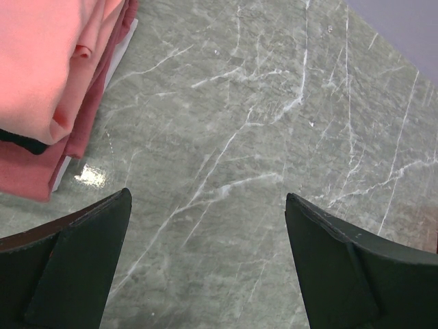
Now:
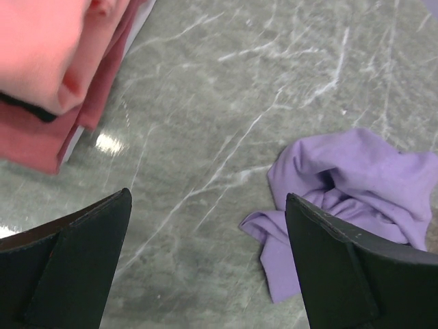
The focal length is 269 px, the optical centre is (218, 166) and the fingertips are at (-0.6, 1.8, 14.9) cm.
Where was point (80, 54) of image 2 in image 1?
[66, 92]
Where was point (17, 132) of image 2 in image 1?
[10, 165]
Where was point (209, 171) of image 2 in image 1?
[191, 189]
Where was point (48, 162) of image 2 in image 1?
[40, 190]
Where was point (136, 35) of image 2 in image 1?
[114, 71]
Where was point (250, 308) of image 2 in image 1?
[243, 317]
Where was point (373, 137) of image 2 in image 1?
[341, 145]
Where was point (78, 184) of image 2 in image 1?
[68, 210]
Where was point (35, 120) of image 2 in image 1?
[26, 153]
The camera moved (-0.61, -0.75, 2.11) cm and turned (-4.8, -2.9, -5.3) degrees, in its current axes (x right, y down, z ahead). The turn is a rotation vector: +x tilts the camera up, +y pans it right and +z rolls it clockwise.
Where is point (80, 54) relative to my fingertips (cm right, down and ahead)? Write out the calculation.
Same point in image 1: (66, 92)
Lens distortion: small
With the camera's turn undone = (66, 92) rotated by (4.8, 2.9, 5.3) degrees = (88, 56)
Parallax in x = 88 - 80 = 8 px, too small to triangulate
Depth ~ 14.4 cm
Right of the camera ~ -7.5 cm
Down from the camera ~ -6.1 cm
Offset = (right, down, depth) - fingertips = (-7.5, -6.1, 14.4) - (-0.6, 1.8, 14.9) = (-6.9, -7.9, -0.5) cm
Between the fingers? no
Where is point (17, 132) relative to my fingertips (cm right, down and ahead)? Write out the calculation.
Same point in image 1: (10, 165)
Lens distortion: small
With the camera's turn undone = (10, 165) rotated by (4.8, 2.9, 5.3) degrees = (32, 125)
Parallax in x = 32 - 17 = 15 px
Pixels from centre = 32 - 218 = -186 px
Depth = (focal length * move right - pixels from centre * move ahead) / parallax = (269 * (-0.61) - (-186) * 2.11) / 15 = (-164.09 - (-392.46)) / 15 = 228.37 / 15 = 15.2 cm
Right of the camera = (x - centre x) * depth / focal length = (17 - 218) * 15.2 / 269 = -11.4 cm
Down from the camera = (y - centre y) * depth / focal length = (132 - 166) * 15.2 / 269 = -1.9 cm
Offset = (right, down, depth) - fingertips = (-11.4, -1.9, 15.2) - (-0.6, 1.8, 14.9) = (-10.8, -3.7, 0.3) cm
Between the fingers? no
